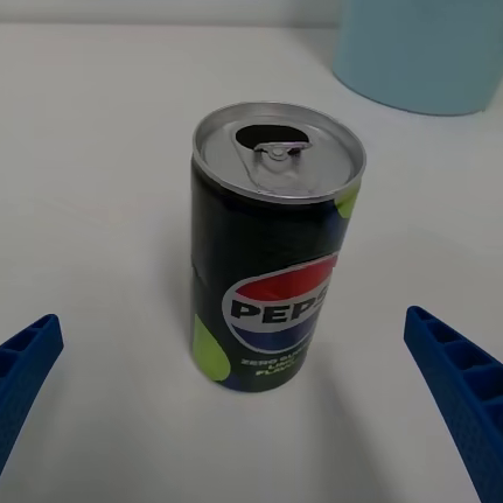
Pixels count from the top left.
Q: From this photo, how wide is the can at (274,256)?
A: It's about 47 mm across.
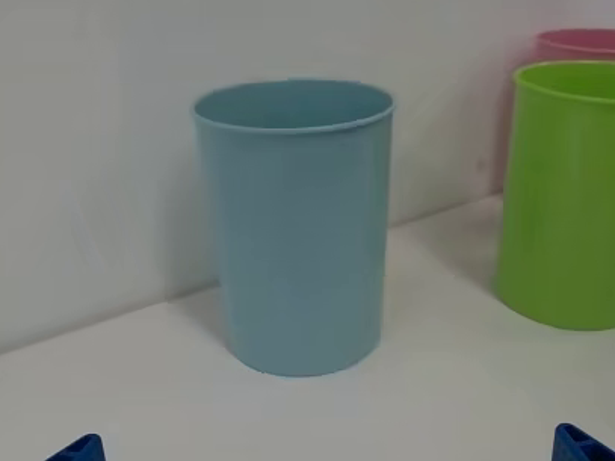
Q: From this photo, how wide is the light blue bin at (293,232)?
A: It's about 142 mm across.
